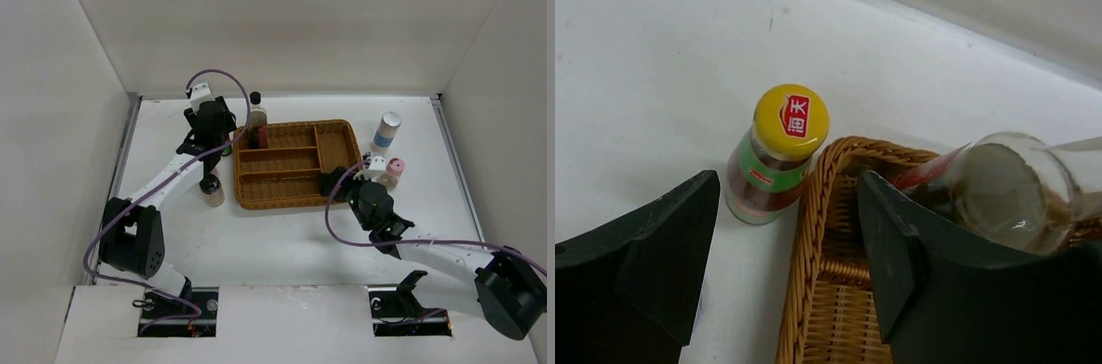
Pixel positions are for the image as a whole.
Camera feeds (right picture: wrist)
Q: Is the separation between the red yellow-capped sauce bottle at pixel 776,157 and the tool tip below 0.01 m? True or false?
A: false
